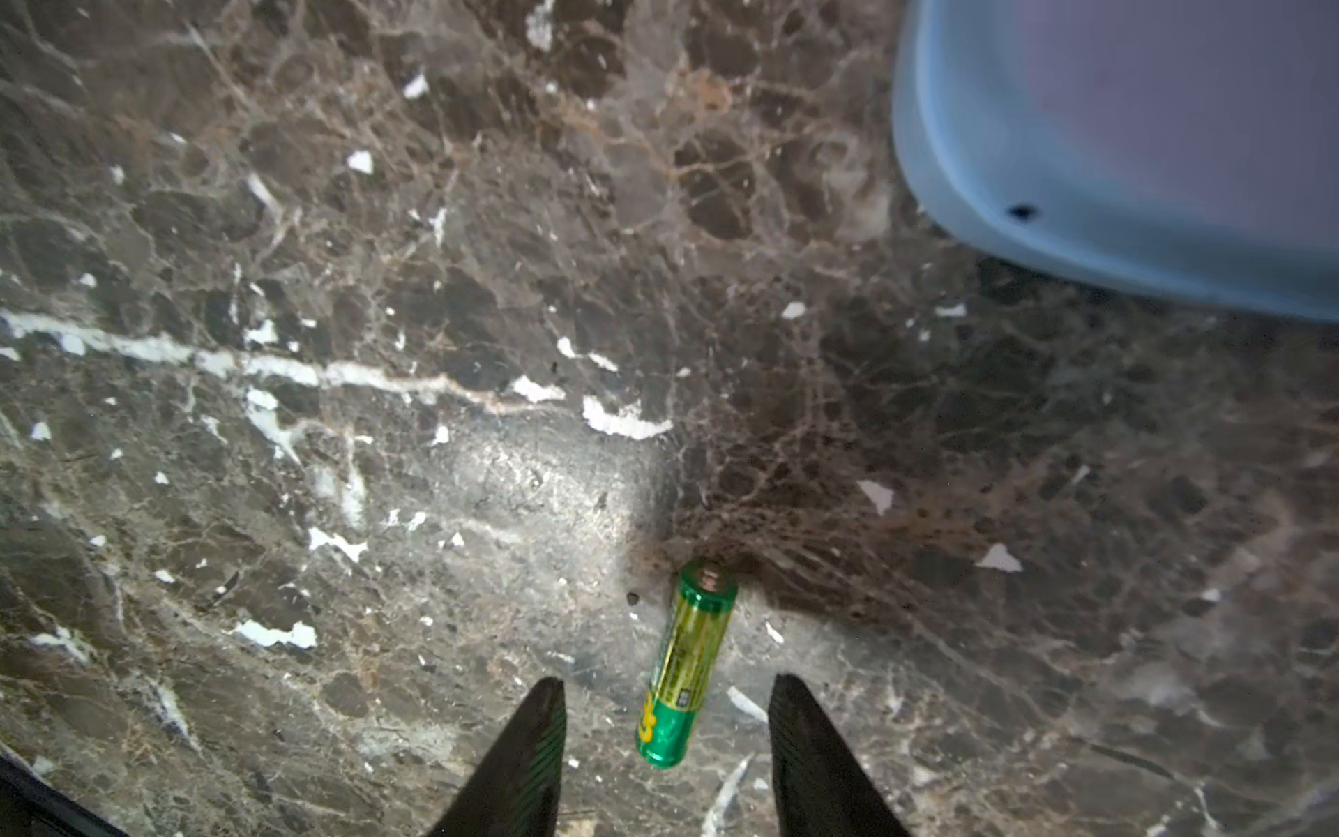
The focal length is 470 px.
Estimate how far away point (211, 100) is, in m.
0.109
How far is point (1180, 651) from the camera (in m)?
0.097
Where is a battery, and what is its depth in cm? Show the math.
Location: (684, 663)
Opposite edges: (659, 768), (711, 567)
Apparent size = √((711 - 659)² + (768 - 567)²) = 208 px
Real size ≈ 5.0 cm
Distance from the camera = focal length × real size / apparent size = 470 × 5.0 / 208 = 11.3 cm
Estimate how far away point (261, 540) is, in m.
0.140
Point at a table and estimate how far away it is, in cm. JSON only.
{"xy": [363, 289], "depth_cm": 11.3}
